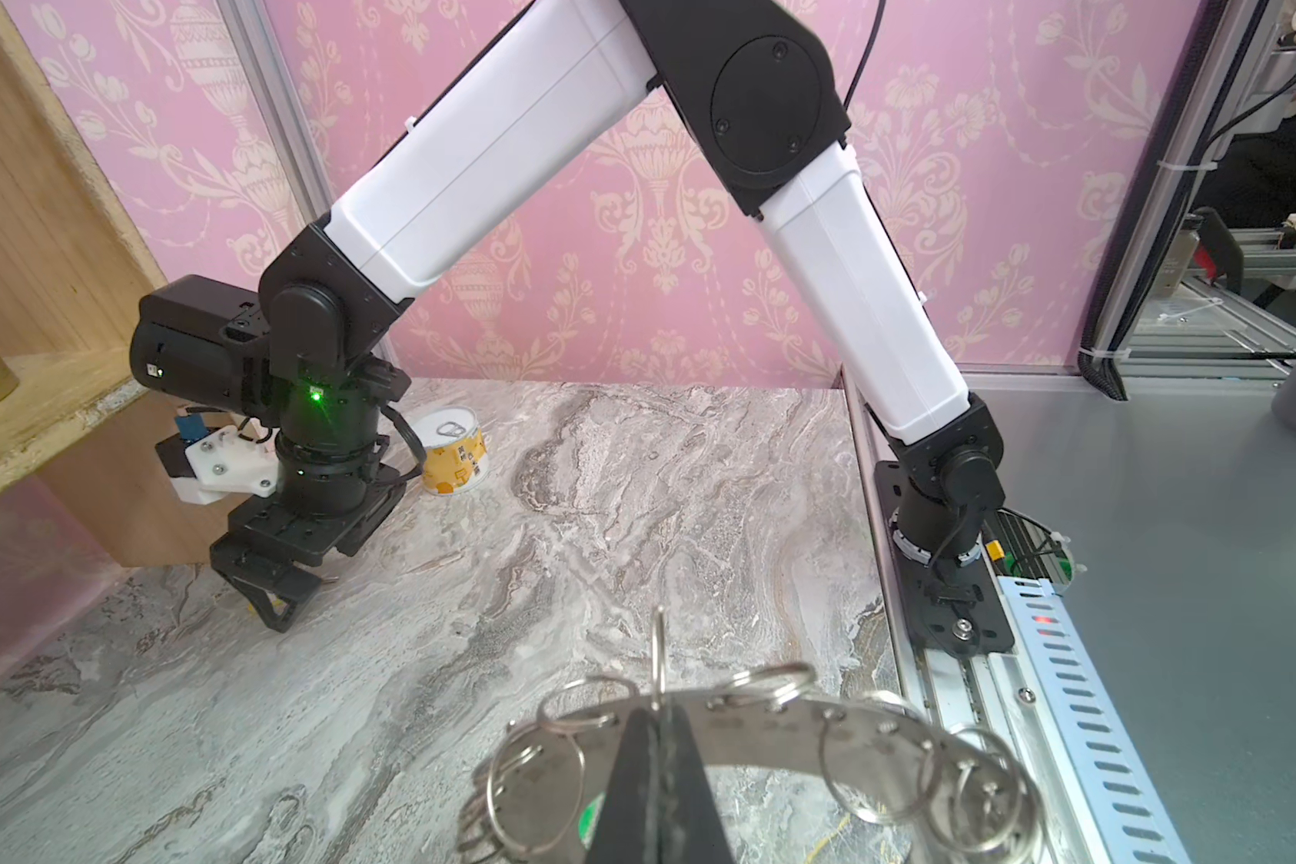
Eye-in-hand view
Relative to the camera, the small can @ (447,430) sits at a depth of 55cm.
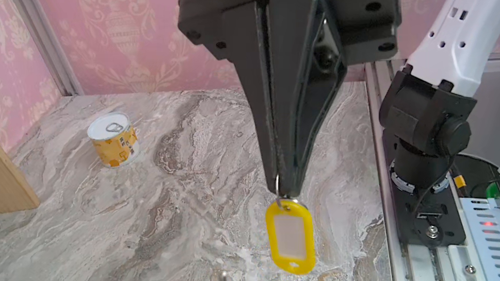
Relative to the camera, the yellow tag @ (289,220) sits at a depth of 17cm.
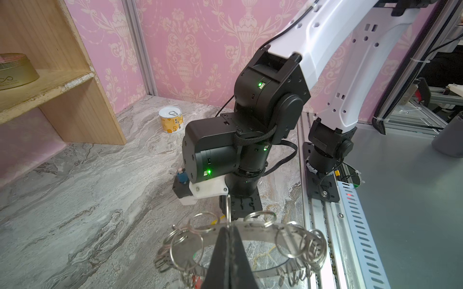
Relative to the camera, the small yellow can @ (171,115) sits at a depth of 55cm.
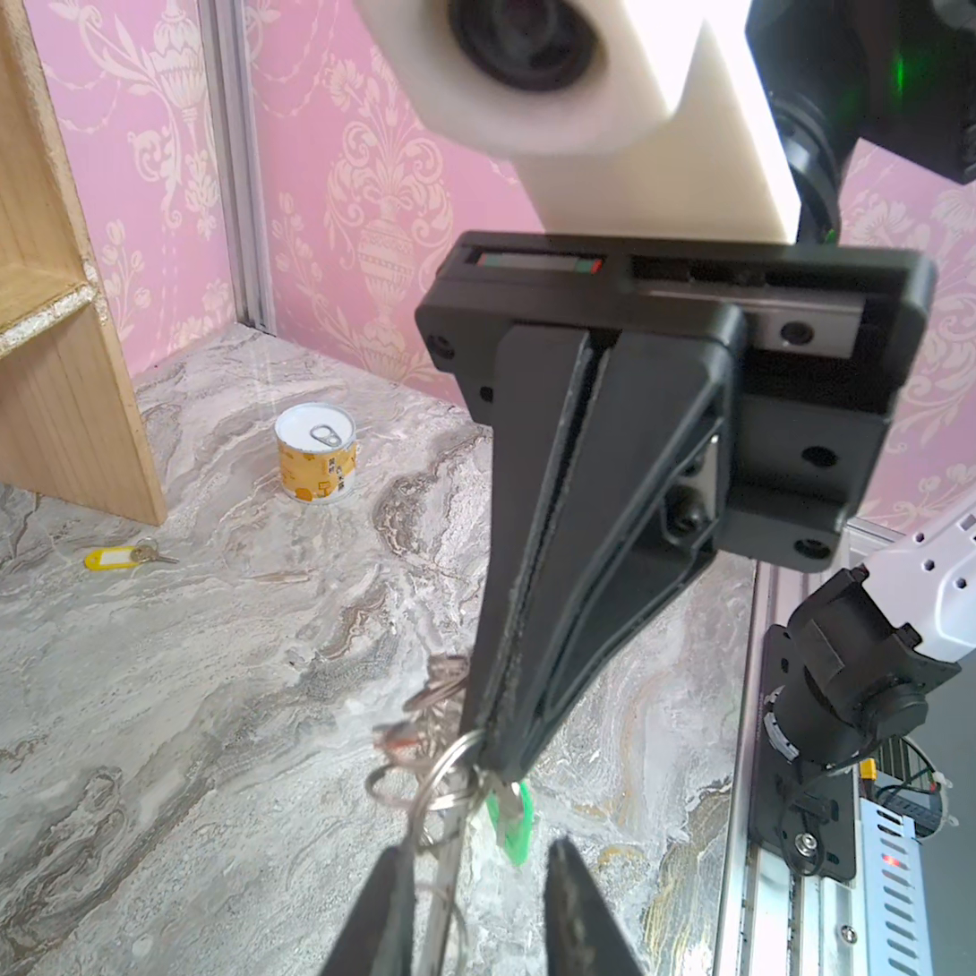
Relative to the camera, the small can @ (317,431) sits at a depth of 58cm.
